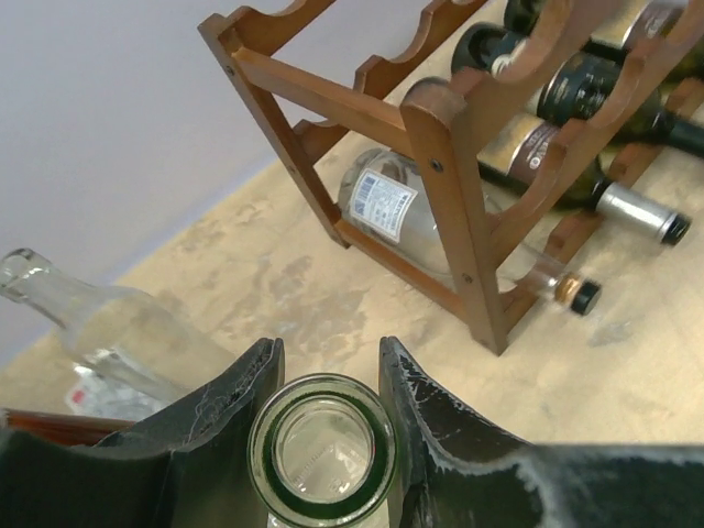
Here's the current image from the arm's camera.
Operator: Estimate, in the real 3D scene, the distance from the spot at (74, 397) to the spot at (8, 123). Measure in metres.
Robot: That's roughly 0.304 metres.
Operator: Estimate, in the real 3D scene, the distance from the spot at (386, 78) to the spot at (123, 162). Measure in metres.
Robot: That's roughly 0.324 metres.
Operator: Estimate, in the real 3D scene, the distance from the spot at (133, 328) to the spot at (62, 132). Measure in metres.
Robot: That's roughly 0.305 metres.
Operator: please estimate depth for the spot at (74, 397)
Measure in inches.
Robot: Its depth is about 21.4 inches.
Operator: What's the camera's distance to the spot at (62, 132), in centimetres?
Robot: That's 50.4 centimetres.
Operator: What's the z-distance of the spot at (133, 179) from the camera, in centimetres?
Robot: Maybe 57.6 centimetres.
